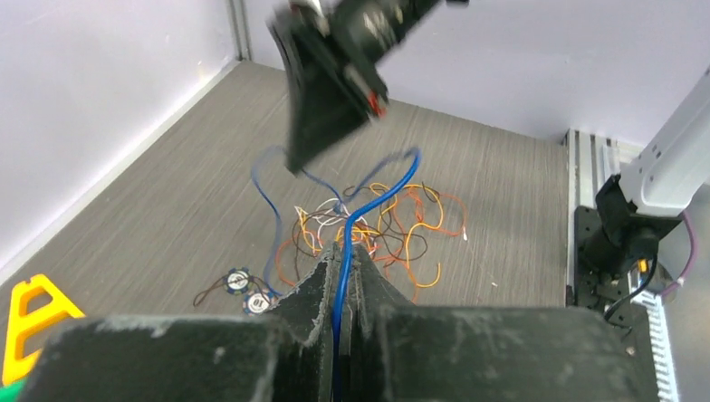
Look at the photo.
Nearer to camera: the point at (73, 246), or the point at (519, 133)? the point at (73, 246)
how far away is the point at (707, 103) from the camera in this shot 36.6 centimetres
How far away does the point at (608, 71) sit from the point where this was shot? 68.4 centimetres
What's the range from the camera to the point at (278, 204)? 61.6 centimetres
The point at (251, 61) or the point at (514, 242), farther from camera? the point at (251, 61)
